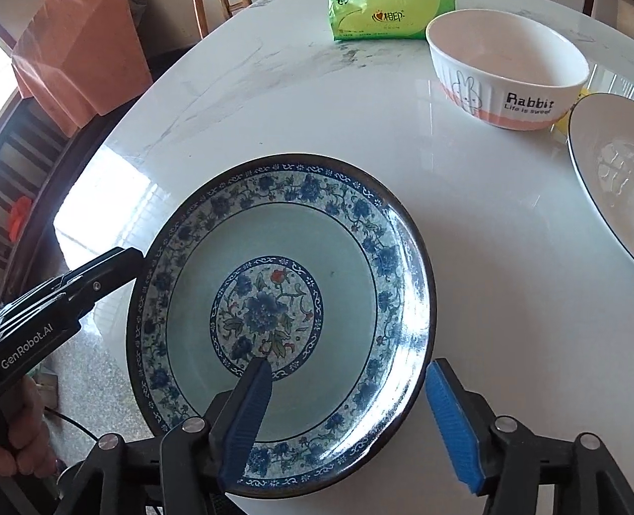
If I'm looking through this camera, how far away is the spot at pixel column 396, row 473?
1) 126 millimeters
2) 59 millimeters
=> 1
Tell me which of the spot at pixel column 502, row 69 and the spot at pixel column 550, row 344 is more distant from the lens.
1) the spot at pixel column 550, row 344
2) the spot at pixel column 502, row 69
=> 2
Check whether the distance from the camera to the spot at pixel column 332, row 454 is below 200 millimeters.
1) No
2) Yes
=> 2
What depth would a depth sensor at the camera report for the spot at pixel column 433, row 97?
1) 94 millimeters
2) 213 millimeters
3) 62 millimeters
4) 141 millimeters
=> 2
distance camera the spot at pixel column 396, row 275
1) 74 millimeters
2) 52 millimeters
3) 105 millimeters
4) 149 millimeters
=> 4
